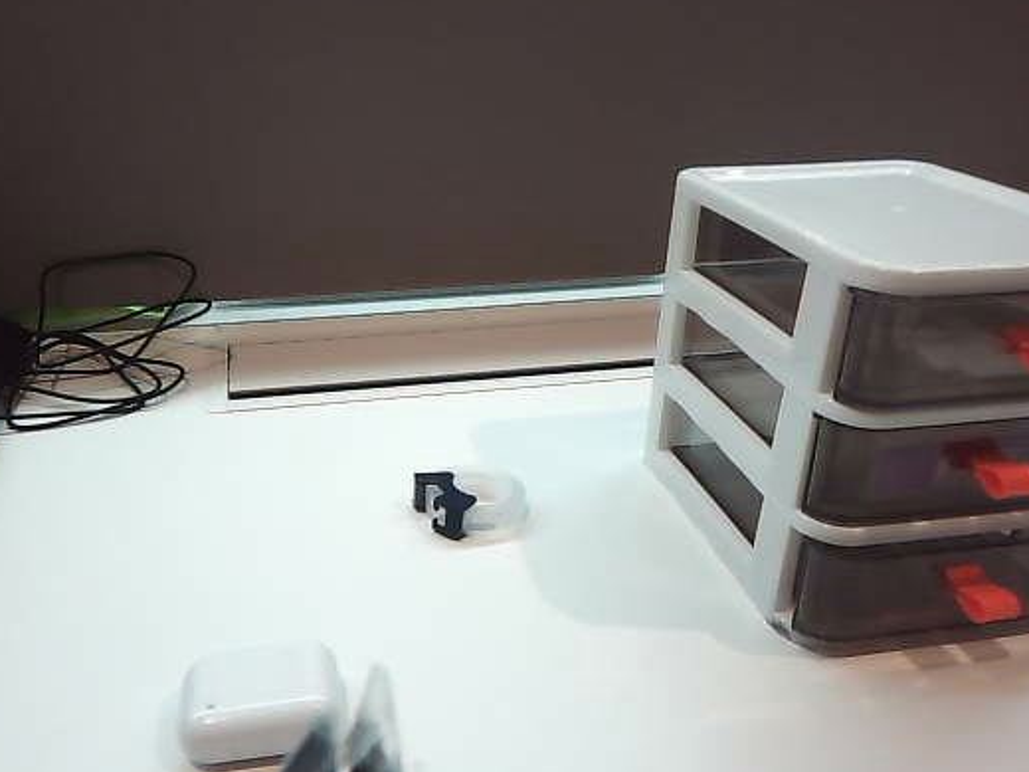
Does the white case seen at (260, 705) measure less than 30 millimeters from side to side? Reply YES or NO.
NO
